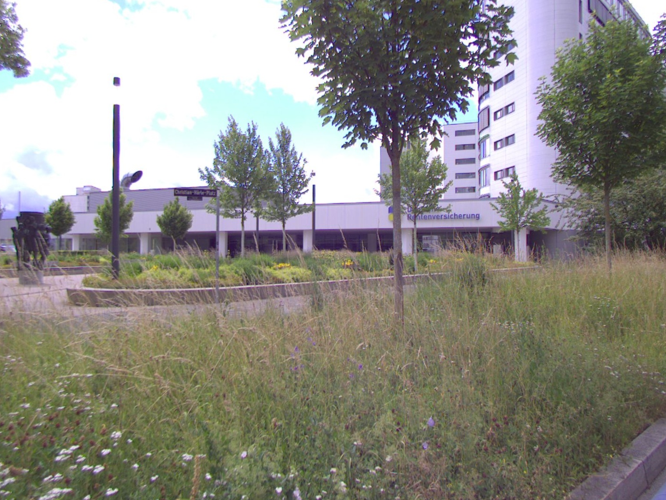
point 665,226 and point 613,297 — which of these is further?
point 665,226

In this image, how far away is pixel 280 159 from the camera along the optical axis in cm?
2240

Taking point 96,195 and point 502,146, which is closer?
point 502,146

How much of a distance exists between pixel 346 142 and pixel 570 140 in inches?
326

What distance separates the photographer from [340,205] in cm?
4487

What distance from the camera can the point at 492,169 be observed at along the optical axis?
53.8 meters

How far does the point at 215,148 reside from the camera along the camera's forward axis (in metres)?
21.3

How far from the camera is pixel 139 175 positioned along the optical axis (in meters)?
65.2

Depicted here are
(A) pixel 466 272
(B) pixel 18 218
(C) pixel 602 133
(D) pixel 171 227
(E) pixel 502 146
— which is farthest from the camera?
(E) pixel 502 146

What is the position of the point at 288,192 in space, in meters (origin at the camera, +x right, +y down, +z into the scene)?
(-2.27, -2.83, 23.54)

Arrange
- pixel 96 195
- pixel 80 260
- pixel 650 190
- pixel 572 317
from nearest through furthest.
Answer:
1. pixel 572 317
2. pixel 650 190
3. pixel 80 260
4. pixel 96 195

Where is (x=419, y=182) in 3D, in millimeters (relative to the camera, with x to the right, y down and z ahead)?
(3763, -2885, 20781)

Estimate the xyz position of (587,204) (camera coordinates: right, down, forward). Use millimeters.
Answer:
(9753, -1681, 18394)

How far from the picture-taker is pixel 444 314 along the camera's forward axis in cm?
665

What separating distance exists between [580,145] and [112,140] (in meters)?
12.6

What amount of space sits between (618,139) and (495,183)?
4340 cm

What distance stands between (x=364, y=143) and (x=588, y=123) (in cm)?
808

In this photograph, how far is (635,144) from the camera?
1125cm

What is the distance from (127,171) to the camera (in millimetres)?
64067

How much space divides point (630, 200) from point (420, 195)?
333 inches

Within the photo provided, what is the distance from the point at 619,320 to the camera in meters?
6.90

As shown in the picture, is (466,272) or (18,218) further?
(18,218)

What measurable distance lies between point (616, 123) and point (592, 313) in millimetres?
6561
